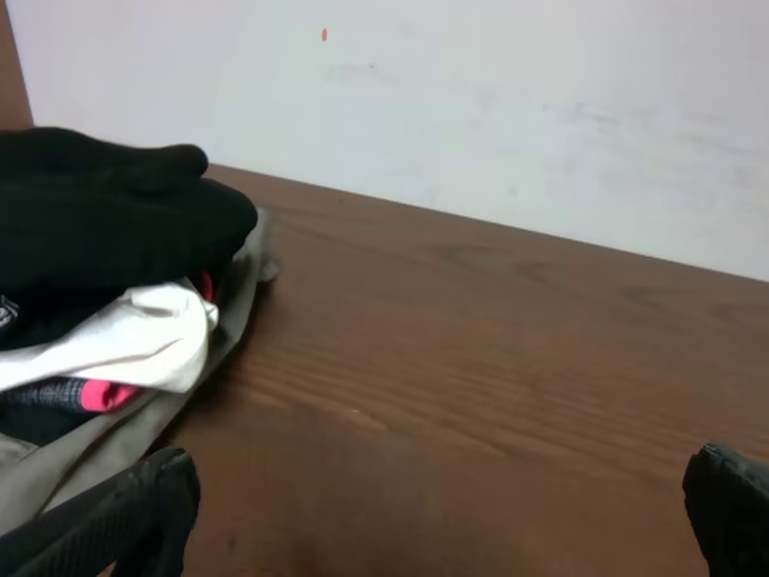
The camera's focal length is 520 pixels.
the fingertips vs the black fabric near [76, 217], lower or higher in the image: lower
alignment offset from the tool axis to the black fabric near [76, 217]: 157 millimeters to the left; 3 millimeters up
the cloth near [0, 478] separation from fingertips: 208 millimeters
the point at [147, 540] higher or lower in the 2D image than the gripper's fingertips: lower
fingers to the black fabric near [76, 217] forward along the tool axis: 139 millimeters
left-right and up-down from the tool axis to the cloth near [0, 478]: 174 millimeters to the left; 84 millimeters down
